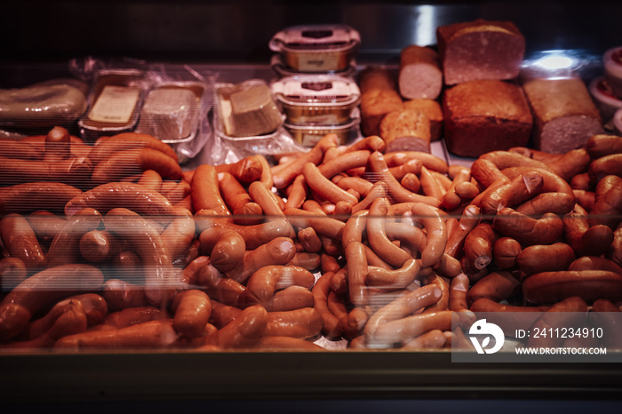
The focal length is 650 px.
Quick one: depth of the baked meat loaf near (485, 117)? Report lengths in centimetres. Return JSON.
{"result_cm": 93.9}
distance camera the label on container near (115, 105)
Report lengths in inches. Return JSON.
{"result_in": 38.2}
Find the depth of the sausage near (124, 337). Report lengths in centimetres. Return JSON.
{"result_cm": 61.9}
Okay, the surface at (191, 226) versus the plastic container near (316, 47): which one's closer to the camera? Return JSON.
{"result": "surface at (191, 226)"}
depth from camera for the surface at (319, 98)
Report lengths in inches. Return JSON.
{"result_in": 39.3}
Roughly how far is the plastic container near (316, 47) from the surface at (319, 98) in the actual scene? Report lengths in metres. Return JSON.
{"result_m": 0.098}
